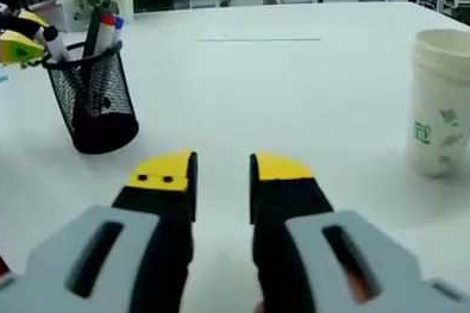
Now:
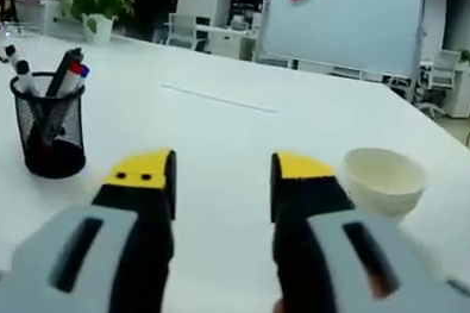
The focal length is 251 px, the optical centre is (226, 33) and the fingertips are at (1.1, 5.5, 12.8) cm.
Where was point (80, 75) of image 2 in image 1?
[114, 27]
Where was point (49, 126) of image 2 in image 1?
[92, 93]
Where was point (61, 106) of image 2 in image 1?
[100, 65]
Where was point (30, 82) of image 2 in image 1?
[62, 50]
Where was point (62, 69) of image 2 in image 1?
[94, 27]
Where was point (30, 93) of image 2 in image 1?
[64, 60]
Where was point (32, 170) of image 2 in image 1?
[82, 150]
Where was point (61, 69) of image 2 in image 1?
[92, 28]
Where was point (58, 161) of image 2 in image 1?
[108, 134]
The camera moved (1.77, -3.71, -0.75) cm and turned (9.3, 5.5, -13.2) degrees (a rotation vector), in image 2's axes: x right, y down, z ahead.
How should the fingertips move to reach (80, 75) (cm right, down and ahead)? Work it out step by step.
In image 1: (114, 27)
Lens distortion: too large to triangulate
Depth by eye ≈ 21.2 cm
Right of the camera ≈ -14.3 cm
Down from the camera ≈ 4.1 cm
From the fingertips = (right, down, depth) − fingertips = (-14.3, 4.1, 21.2) − (1.1, 5.5, 12.8) = (-15.4, -1.4, 8.4) cm
Would the fingertips close on that exact spot? no
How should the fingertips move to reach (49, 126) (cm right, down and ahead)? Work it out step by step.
In image 1: (92, 93)
Lens distortion: too large to triangulate
Depth by eye ≈ 18.7 cm
Right of the camera ≈ -17.3 cm
Down from the camera ≈ 9.1 cm
From the fingertips = (right, down, depth) − fingertips = (-17.3, 9.1, 18.7) − (1.1, 5.5, 12.8) = (-18.4, 3.6, 5.9) cm
Would the fingertips close on that exact spot? no
